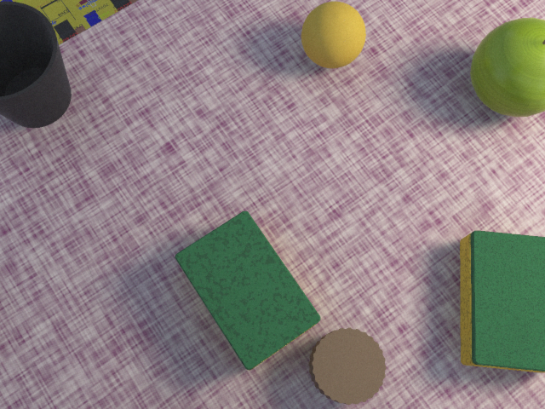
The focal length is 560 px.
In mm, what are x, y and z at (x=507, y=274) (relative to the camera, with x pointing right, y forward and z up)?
(181, 437, -54)

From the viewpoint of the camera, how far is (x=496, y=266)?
1.439ft

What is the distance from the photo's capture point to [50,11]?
4.842ft

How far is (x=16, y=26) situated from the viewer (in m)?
0.46

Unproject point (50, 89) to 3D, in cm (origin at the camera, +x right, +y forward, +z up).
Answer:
(-17.7, 44.5, 9.2)

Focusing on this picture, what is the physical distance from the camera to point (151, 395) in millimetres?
432

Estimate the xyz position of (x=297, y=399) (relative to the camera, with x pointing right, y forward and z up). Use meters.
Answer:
(0.019, 0.435, -0.151)

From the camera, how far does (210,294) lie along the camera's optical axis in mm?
417

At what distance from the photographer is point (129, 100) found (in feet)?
1.66

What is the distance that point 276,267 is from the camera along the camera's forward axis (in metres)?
0.42

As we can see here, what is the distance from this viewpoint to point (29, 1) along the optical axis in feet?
4.87

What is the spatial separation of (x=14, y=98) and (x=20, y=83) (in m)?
0.09

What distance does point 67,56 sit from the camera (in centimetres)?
51.5
